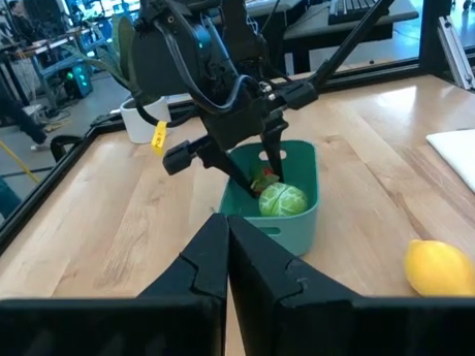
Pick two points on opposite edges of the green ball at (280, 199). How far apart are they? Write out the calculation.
Physical span ≈ 4.8 cm
Edge pixels: (259, 199), (307, 199)
Span in the image = 307 - 259 = 48 px
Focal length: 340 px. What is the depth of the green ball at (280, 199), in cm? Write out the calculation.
Distance from the camera = focal length * physical span / span in the image = 340 * 4.8 / 48 = 34.0 cm
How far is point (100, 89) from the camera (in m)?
4.96
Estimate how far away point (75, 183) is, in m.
0.59
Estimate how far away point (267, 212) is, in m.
0.35
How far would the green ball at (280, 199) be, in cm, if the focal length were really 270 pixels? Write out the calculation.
Distance from the camera = focal length * physical span / span in the image = 270 * 4.8 / 48 = 27.0 cm
